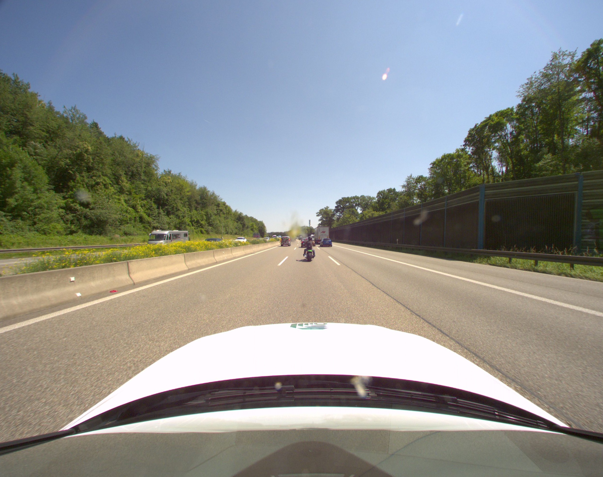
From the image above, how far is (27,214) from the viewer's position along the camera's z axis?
26.9 m

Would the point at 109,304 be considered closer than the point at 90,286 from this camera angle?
Yes

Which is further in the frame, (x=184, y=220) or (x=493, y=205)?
(x=184, y=220)

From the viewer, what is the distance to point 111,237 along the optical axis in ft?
115

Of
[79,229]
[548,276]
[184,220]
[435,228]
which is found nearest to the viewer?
[548,276]

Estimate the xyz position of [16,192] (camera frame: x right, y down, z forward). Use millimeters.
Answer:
(-33385, -5051, 26064)

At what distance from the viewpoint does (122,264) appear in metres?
7.44

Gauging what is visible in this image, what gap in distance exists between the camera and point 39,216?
96.8 ft

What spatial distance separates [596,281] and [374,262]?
8.10 meters

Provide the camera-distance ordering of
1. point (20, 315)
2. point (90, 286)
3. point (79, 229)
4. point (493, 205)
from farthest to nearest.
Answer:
point (79, 229) → point (493, 205) → point (90, 286) → point (20, 315)

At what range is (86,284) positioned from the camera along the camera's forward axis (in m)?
6.15

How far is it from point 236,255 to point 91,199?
3377 cm

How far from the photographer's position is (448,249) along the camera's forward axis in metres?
16.2

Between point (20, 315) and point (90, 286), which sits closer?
point (20, 315)

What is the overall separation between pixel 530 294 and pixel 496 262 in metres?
7.79

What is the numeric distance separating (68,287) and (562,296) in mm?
12281

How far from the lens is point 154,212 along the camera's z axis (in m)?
51.8

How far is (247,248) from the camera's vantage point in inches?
905

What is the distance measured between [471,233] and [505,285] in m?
10.6

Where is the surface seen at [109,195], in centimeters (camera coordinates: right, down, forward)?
(-3165, -656, 3636)

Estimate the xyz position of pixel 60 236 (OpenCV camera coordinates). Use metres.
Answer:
(-31.21, -0.04, 28.66)

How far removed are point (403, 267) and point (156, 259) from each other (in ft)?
36.8

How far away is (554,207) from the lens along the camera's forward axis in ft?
41.1
